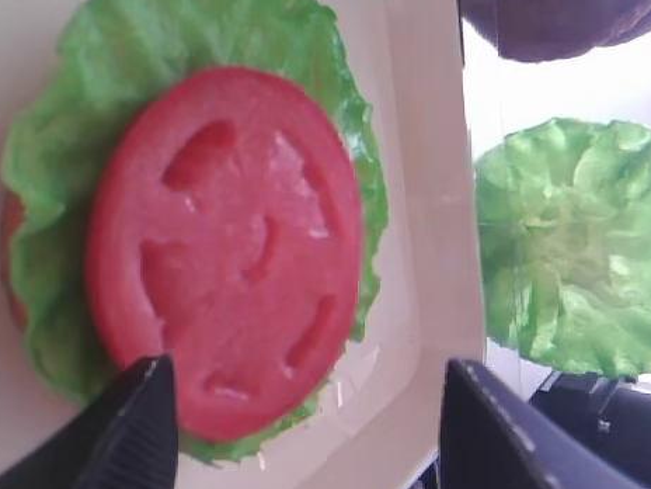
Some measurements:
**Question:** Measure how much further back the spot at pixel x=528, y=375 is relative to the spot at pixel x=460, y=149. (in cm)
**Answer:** 12.8

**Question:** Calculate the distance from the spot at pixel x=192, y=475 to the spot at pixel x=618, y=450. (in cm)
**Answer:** 35.4

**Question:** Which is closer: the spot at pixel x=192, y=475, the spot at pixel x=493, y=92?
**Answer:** spot at pixel x=192, y=475

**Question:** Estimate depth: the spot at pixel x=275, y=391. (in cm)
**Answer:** 16.1

